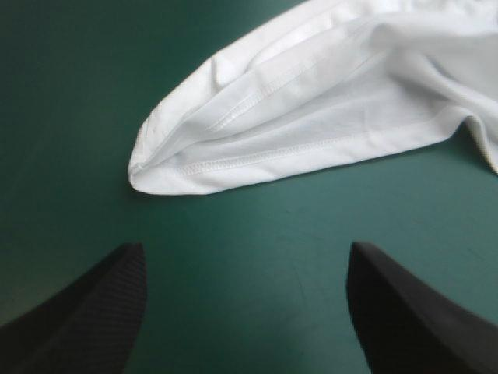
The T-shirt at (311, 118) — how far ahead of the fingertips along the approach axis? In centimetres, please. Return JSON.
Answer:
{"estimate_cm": 14.0}
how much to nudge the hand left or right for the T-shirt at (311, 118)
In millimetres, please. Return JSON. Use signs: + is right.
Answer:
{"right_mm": 42}
